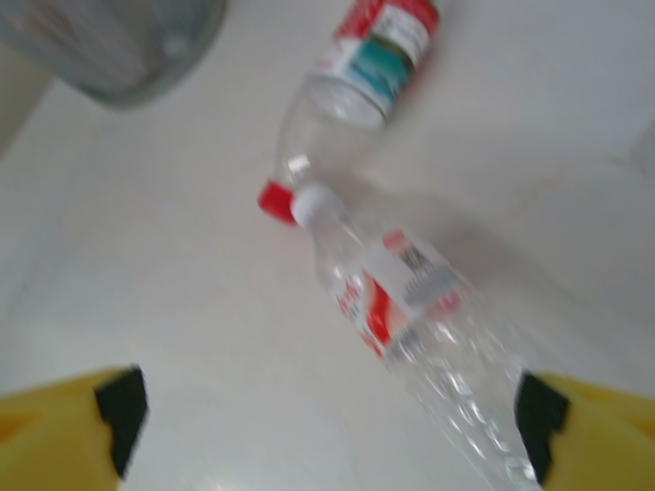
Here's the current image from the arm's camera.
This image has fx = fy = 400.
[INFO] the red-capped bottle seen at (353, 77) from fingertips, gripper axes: right by 16 millimetres, then up by 51 millimetres, then forward by 234 millimetres
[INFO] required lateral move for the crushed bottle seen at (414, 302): right
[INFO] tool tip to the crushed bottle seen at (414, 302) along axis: 99 millimetres
